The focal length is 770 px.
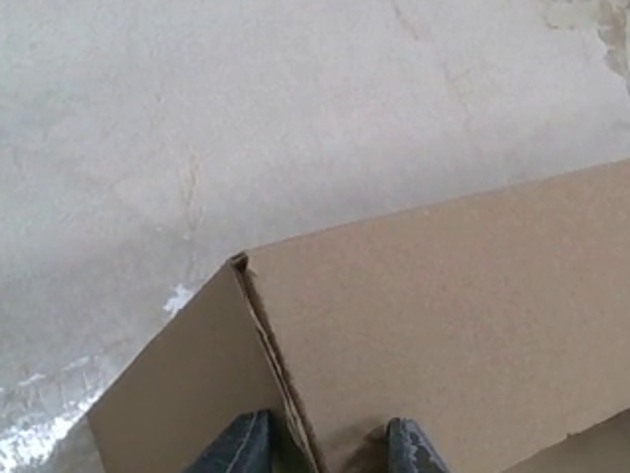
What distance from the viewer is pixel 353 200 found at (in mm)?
377

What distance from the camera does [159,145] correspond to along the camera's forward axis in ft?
1.14

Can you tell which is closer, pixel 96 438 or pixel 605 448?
pixel 96 438

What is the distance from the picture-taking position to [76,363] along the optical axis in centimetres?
29.9

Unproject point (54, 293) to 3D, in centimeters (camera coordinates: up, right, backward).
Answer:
(-2.3, -10.0, -30.5)

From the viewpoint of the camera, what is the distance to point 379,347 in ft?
0.49

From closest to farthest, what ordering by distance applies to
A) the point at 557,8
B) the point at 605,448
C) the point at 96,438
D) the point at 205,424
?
the point at 205,424, the point at 96,438, the point at 605,448, the point at 557,8

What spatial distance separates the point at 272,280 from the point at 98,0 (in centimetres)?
26.0

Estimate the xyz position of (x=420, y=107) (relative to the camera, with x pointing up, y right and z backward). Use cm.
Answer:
(6.8, 5.7, -41.6)

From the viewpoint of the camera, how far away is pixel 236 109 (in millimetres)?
369

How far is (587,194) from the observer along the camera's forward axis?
0.18m

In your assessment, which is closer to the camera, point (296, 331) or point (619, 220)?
point (296, 331)

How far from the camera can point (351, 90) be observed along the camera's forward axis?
0.40 m

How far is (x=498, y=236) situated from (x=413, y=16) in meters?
0.29

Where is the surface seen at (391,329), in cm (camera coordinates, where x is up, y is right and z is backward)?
(-1.8, 1.5, -15.1)

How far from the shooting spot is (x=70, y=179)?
32.5cm

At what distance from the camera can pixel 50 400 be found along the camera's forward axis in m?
0.29

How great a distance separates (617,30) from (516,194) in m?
0.39

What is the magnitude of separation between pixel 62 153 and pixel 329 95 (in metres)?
0.13

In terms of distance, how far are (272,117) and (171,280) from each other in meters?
0.10

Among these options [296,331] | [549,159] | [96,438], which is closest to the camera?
[296,331]

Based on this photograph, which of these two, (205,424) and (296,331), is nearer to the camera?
(296,331)

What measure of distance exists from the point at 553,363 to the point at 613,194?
0.05 m
